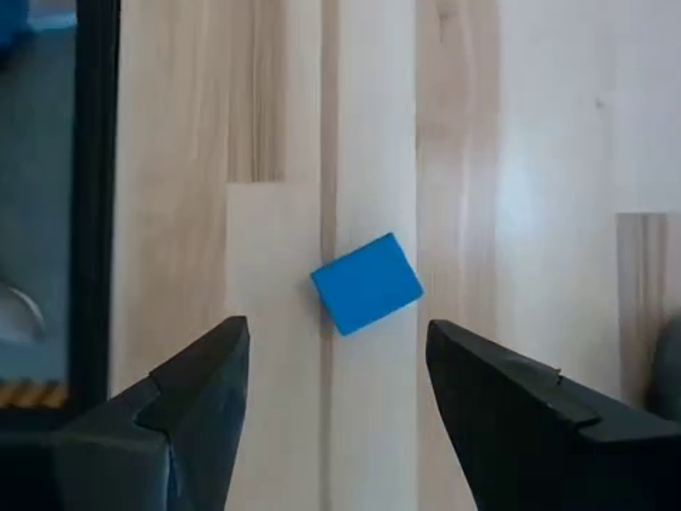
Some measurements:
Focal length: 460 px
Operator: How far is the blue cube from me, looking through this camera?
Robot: 0.191 m or so.
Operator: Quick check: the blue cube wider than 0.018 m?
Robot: Yes
